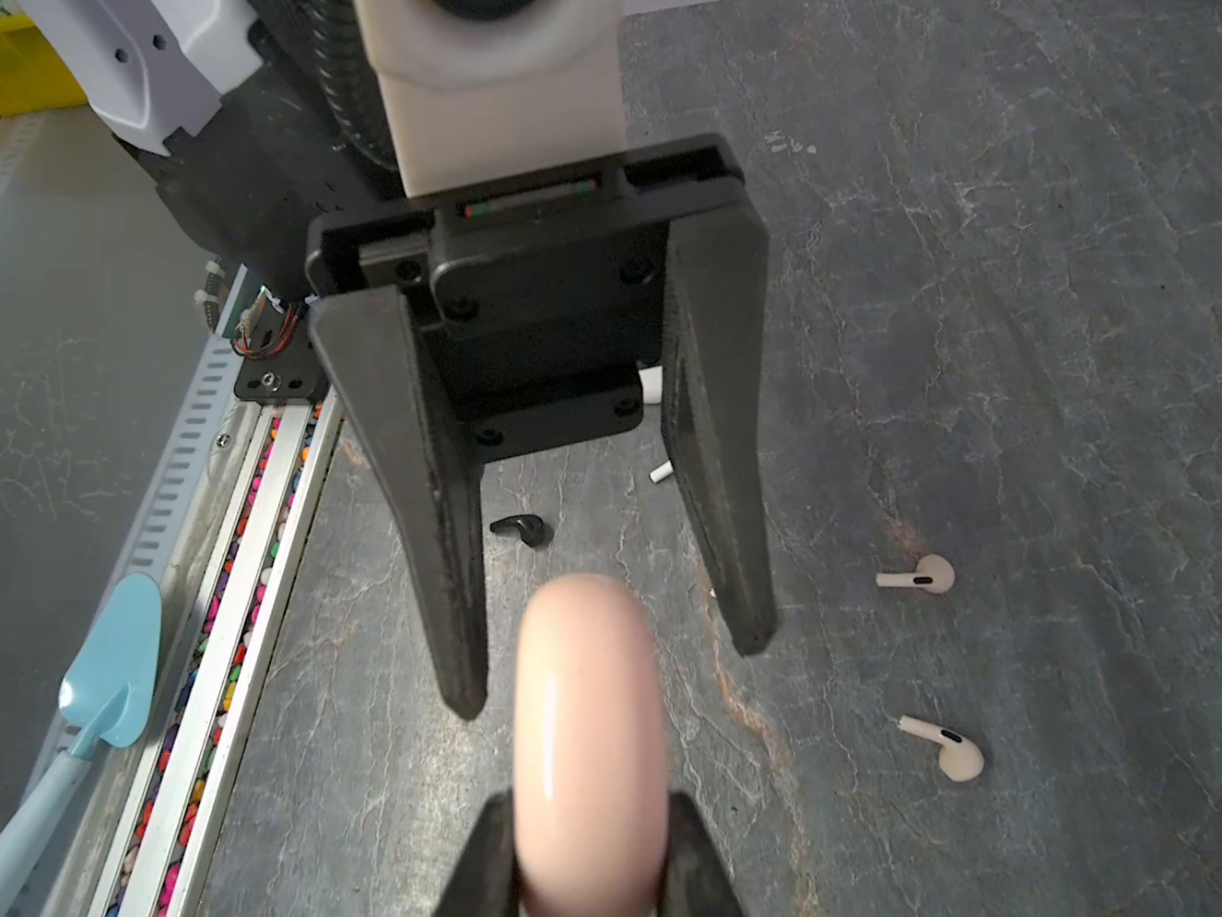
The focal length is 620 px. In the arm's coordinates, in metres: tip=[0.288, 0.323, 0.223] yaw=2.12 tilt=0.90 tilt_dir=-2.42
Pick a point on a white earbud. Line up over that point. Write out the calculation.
White earbud: at (961, 757)
Where the gripper would land: (574, 830)
Gap right in the picture ≈ 0.119 m
Gap up in the picture ≈ 0.011 m
Picture right, in the arm's axes = (cos(yaw), sin(yaw)) = (cos(2.12), sin(2.12)) = (-0.522, 0.853)
Picture up, in the arm's axes = (-sin(yaw), cos(yaw)) = (-0.853, -0.522)
Move = gap right × picture right + gap up × picture up = 0.119 × (-0.522, 0.853) + 0.011 × (-0.853, -0.522) = (-0.072, 0.096) m
New position = tip + move = (0.288, 0.323) + (-0.072, 0.096) = (0.216, 0.419) m
Length of the move = √((-0.072)² + 0.096²) = 0.120 m
Already lined up (within 0.02 m)? 0.120 ≥ 0.02, so no
